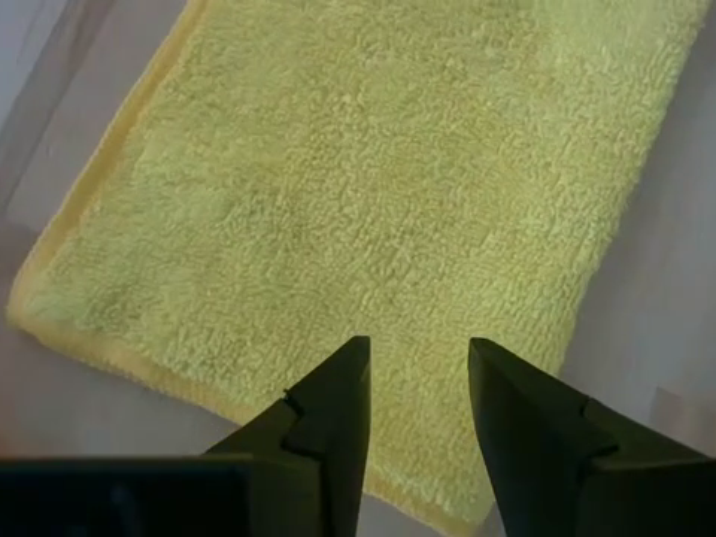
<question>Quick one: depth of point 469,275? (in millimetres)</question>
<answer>Depth: 151 mm.</answer>
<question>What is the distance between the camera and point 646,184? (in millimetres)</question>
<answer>Looks like 159 mm.</answer>
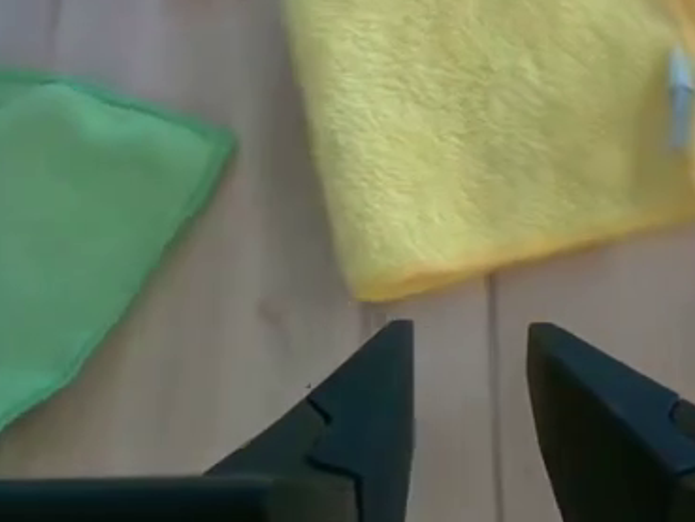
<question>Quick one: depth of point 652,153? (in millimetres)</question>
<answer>Depth: 192 mm.</answer>
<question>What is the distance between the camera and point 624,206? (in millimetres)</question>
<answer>Looks like 193 mm.</answer>
